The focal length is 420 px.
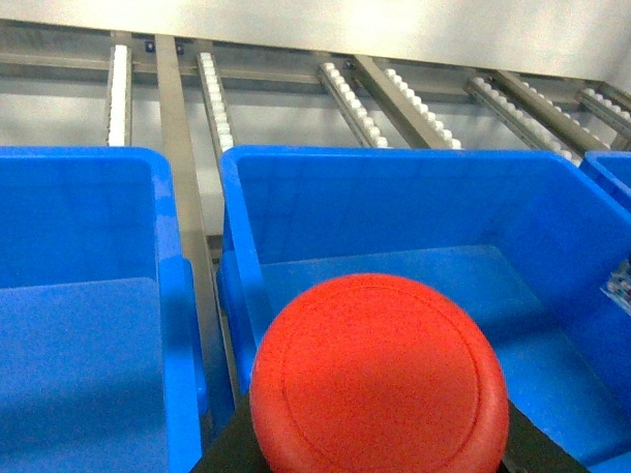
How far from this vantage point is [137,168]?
0.351 m

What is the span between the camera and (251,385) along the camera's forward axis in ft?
0.208

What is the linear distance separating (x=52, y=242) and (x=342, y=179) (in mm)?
281

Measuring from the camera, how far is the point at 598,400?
1.558ft

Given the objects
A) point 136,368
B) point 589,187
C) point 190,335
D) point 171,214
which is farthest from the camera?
point 589,187

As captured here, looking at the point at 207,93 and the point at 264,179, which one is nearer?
the point at 264,179

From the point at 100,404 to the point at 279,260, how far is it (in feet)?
0.759

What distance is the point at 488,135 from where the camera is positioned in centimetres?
134.6

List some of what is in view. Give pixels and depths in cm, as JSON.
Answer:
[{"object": "red cap", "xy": [380, 381], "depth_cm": 6.0}]

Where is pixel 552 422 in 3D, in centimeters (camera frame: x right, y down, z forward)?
(25.7, 20.2, 44.2)

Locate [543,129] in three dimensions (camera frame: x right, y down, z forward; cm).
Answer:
(57.0, -26.7, 103.2)

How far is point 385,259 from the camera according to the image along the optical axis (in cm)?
54.7

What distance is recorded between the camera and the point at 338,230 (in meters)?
0.491

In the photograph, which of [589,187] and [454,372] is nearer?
[454,372]

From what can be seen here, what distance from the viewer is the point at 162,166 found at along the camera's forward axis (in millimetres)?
346

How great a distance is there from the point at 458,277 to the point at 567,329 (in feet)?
0.488

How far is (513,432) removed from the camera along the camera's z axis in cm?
6.5

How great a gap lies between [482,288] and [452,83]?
82.2 centimetres
